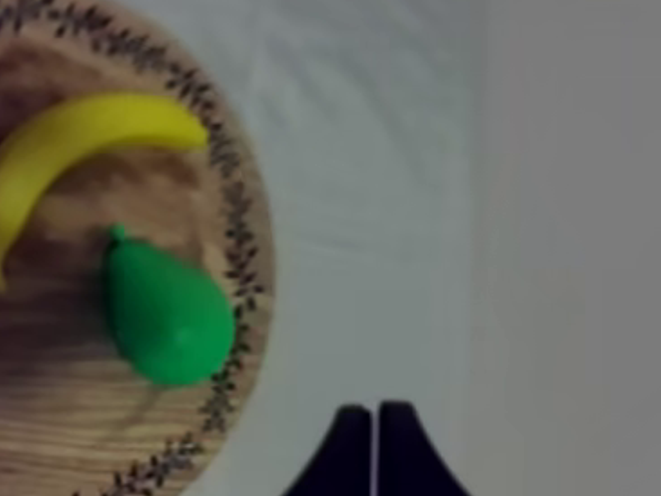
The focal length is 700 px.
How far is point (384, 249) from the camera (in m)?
0.502
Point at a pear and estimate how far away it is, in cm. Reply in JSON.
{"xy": [166, 311], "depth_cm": 32.2}
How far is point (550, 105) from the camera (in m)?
0.544
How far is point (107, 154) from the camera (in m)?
0.354
